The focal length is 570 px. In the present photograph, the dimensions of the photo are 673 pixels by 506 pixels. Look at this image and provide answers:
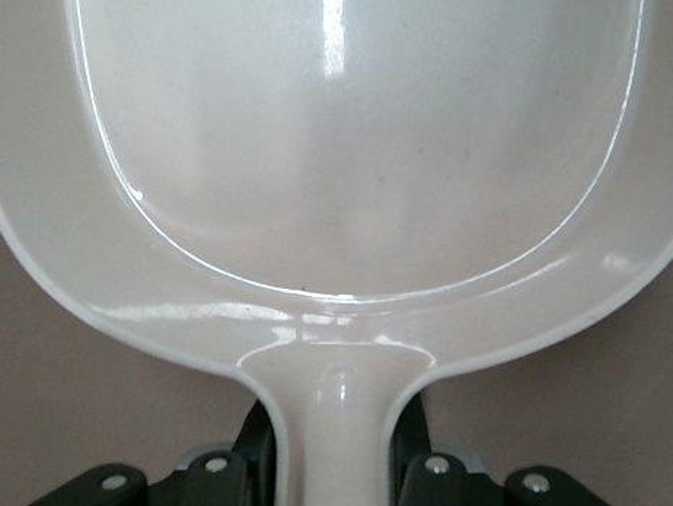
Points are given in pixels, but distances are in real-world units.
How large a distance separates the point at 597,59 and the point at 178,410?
0.204 meters

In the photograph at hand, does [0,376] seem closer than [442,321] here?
No

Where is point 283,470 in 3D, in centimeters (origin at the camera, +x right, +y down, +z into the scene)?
(-1.2, 5.0, 13.4)

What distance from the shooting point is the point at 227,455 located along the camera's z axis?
0.409 ft

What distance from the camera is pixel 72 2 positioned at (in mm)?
206

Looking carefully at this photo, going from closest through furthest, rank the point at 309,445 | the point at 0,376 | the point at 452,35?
1. the point at 309,445
2. the point at 452,35
3. the point at 0,376

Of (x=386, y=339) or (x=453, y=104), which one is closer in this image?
(x=386, y=339)

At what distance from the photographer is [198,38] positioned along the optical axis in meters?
0.202

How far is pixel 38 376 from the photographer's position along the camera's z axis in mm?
237

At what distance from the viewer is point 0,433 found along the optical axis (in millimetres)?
240

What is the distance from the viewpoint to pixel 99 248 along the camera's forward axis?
0.176m

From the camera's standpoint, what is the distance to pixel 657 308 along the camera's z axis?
8.04 inches

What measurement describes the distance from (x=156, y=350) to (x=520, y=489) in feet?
0.299

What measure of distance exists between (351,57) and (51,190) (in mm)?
106

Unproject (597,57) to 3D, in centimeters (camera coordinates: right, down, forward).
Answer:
(9.0, -6.7, 18.5)

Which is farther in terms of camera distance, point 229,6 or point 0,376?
point 0,376

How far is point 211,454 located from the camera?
125mm

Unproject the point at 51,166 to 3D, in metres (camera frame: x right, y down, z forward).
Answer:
(-0.089, -0.027, 0.182)

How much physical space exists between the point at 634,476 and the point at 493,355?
0.120 m

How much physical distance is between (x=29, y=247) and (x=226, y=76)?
0.088 meters

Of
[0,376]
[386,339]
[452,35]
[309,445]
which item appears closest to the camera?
[309,445]

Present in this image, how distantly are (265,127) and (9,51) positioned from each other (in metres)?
0.083

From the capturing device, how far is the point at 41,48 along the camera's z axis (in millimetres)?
194
